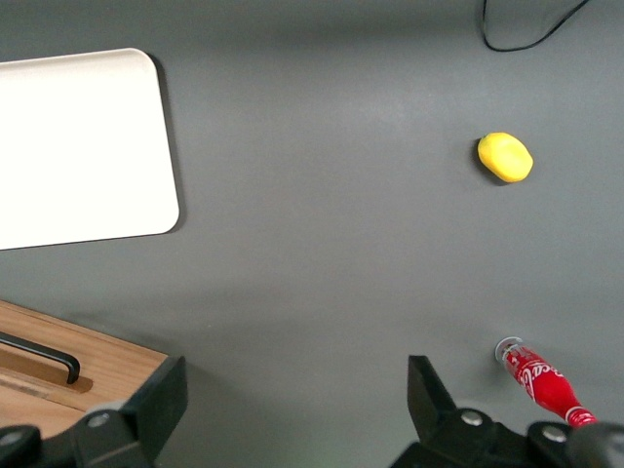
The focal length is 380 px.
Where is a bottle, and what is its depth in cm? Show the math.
Location: (549, 389)
Edge pixels: (531, 398), (558, 372)
Apparent size = sqrt((558 - 531)**2 + (398 - 372)**2) = 37 px
Actual size ~ 4.9 cm
Distance = focal length * actual size / apparent size = 380 * 4.9 / 37 = 50.3 cm
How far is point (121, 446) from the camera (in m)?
0.081
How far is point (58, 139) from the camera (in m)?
0.556
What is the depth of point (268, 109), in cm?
55.3
